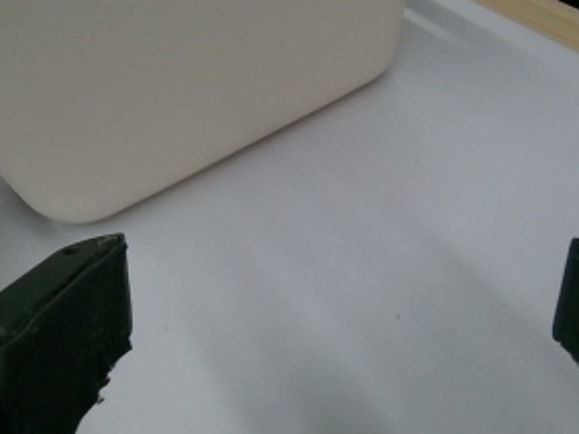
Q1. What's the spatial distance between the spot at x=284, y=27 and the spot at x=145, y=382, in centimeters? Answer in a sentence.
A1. The distance is about 17.2cm.

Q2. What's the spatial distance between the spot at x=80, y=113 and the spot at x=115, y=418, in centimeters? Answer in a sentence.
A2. The distance is about 12.4cm.

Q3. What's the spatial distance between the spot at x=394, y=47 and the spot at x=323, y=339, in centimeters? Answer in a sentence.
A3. The distance is about 18.9cm.

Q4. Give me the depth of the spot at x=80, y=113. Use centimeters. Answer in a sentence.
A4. That's 18.1cm.

